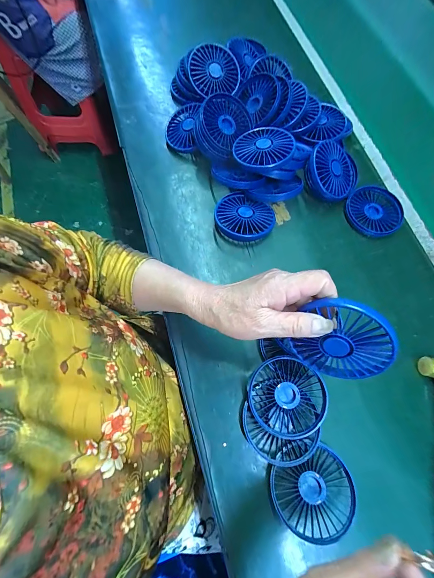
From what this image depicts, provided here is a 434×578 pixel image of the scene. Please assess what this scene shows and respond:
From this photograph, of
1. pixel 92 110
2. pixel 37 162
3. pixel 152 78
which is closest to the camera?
pixel 152 78

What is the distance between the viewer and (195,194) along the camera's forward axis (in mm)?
418

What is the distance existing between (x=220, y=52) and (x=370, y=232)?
383mm

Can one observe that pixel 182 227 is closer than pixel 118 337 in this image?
No

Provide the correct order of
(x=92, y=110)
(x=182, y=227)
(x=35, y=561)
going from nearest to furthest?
(x=35, y=561) < (x=182, y=227) < (x=92, y=110)

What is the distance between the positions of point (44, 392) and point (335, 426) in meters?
0.320

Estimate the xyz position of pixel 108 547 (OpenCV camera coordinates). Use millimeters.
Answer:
(-77, 184, 184)

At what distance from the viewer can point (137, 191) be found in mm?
417

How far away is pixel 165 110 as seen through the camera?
466mm

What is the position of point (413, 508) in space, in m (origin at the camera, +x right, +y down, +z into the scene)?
(0.217, 0.243, 0.286)

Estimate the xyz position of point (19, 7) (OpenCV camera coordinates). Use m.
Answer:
(-0.507, -0.723, 0.665)

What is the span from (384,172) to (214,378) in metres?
0.453

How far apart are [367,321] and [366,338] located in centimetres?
1.8

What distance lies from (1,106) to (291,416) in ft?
4.189

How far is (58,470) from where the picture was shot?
166mm

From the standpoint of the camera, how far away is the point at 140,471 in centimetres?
21.9

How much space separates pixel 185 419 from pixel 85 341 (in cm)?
19.7

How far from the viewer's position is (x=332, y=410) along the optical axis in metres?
0.329

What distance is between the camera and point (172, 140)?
445 millimetres

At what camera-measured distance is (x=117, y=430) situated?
0.211 metres

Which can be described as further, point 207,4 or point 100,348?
point 207,4

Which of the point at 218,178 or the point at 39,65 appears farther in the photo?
the point at 39,65

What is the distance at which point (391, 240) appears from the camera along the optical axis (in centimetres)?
39.8
